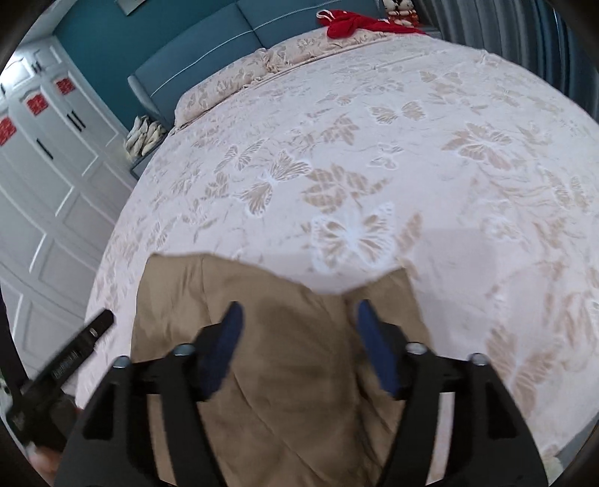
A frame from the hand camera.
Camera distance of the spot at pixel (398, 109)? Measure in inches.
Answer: approximately 15.2 in
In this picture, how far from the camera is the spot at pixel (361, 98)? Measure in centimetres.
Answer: approximately 46.9 cm
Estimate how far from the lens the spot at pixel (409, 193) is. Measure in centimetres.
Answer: approximately 26.8 cm
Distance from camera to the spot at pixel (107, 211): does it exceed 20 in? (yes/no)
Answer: yes
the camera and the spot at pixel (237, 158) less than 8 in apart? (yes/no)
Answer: no
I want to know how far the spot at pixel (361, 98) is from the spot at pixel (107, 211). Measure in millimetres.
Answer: approximately 1694 mm
